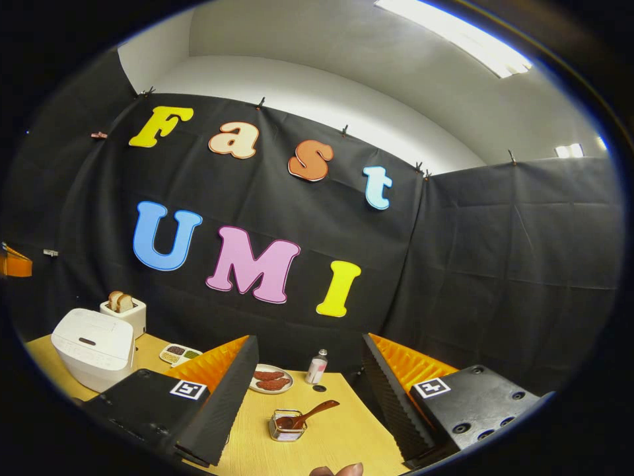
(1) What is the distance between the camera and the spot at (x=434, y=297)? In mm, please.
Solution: That's 852 millimeters.
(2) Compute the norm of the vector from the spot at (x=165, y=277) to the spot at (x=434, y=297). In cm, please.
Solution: I get 123.8 centimeters.
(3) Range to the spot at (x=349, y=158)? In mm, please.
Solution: The spot at (x=349, y=158) sits about 1068 millimeters away.
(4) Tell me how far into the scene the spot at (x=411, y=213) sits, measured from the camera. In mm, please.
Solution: 1149 millimeters, roughly.
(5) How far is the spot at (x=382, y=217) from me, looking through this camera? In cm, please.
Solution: I'd estimate 108.6 centimeters.
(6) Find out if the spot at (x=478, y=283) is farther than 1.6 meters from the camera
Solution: no
